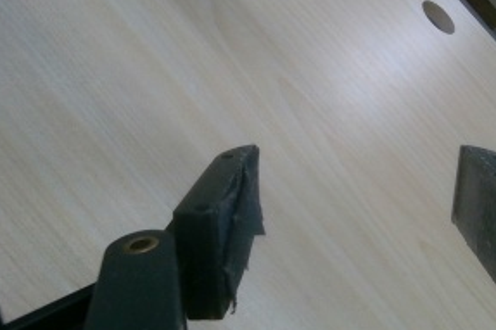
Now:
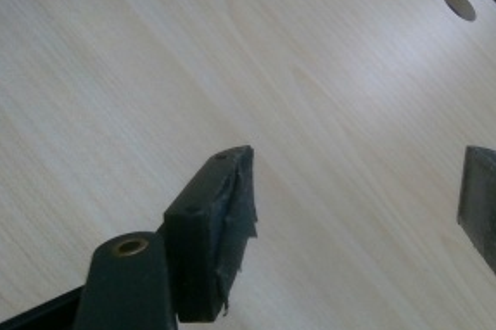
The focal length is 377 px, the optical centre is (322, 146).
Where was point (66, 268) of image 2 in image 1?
[51, 271]
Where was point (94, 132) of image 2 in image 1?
[80, 137]
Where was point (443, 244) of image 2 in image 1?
[421, 249]
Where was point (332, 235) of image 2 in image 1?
[314, 240]
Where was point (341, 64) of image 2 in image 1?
[324, 74]
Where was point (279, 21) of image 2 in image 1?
[264, 31]
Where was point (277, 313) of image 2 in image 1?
[259, 315]
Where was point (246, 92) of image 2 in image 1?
[231, 100]
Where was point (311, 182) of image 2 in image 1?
[294, 188]
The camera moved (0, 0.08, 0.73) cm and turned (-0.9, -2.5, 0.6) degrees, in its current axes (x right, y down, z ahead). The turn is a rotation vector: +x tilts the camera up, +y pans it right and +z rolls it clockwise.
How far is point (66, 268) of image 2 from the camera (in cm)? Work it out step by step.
Match in image 1: (51, 271)
Lens distortion: small
Corrected for the turn = (51, 271) rotated by (0.9, 2.5, -0.6) degrees = (78, 264)
Shift in x = 78 - 66 = 12 px
Pixels from centre = 78 - 322 = -244 px
Depth = (focal length × move right - pixels from centre × move ahead) / shift = (377 × 0 - (-244) × 0.73) / 12 = (0 - (-178.12)) / 12 = 178.12 / 12 = 14.8 cm
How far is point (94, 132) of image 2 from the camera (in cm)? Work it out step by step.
Match in image 1: (80, 137)
Lens distortion: small
Corrected for the turn = (80, 137) rotated by (0.9, 2.5, -0.6) degrees = (102, 134)
Shift in x = 102 - 94 = 8 px, too small to triangulate
Depth ≈ 17.1 cm
